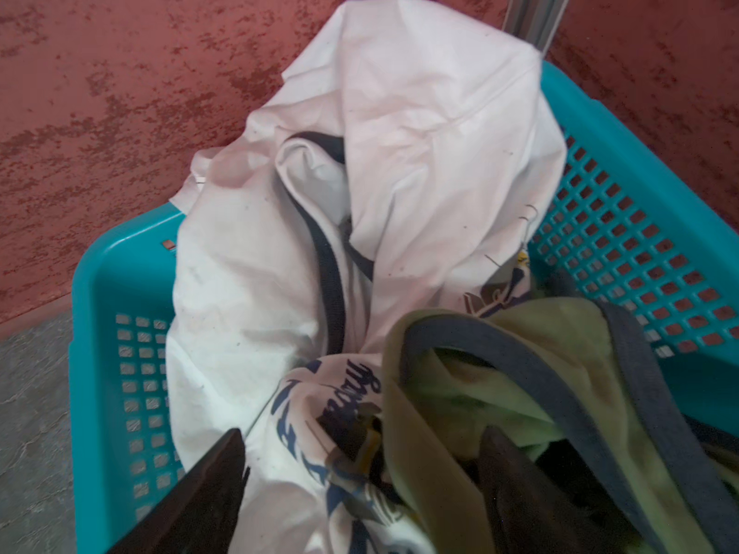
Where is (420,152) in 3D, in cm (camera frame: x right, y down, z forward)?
(2.9, -6.7, 17.9)

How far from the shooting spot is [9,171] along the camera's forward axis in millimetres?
201

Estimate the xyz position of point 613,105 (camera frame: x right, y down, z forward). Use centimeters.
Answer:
(20.1, -13.4, 26.2)

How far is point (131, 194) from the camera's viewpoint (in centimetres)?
25.6

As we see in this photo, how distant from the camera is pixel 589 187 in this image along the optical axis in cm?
22.0

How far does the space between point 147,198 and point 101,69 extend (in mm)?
107

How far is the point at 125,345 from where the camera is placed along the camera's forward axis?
18.9 cm

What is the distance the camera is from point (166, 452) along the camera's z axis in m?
0.18

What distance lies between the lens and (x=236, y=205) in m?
0.16

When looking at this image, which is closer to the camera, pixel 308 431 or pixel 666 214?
pixel 308 431

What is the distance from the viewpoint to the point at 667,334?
8.01 inches

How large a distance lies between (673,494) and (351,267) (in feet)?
0.57

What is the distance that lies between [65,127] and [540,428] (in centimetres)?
32.7

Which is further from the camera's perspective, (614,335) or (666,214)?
(666,214)

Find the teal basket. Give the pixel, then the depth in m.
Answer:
[111,336], 0.184 m

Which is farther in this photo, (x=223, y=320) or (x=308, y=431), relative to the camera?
(x=223, y=320)

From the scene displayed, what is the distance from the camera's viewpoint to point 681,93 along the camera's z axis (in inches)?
8.64

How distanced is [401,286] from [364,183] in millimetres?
62
